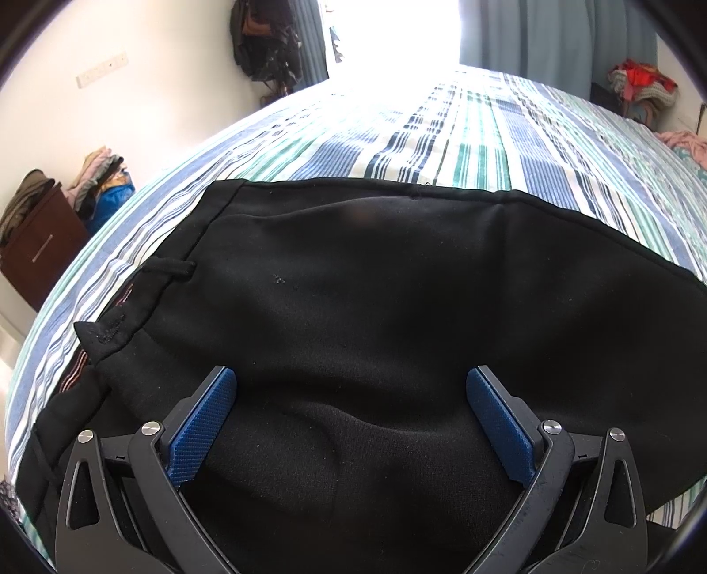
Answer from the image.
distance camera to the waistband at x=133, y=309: 0.123 m.
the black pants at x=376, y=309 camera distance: 0.114 m.
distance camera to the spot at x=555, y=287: 0.107 m.
